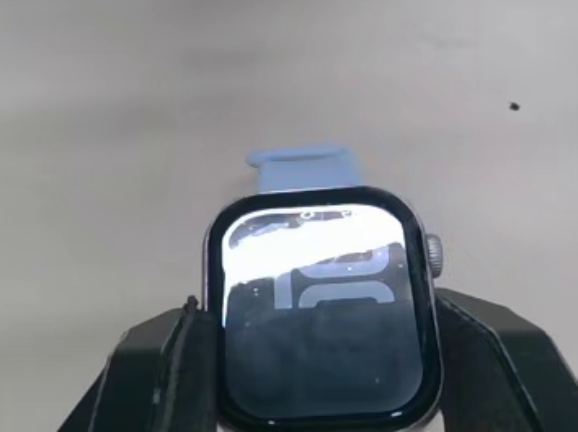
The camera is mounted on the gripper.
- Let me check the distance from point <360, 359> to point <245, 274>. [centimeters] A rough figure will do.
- around 2 centimeters
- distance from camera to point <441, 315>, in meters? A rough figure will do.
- around 0.09 meters
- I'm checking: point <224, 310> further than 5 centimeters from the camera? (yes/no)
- yes
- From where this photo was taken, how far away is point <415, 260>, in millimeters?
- around 96 millimeters
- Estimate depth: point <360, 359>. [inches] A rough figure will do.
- around 4 inches
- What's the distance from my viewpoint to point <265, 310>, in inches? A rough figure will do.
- around 4 inches
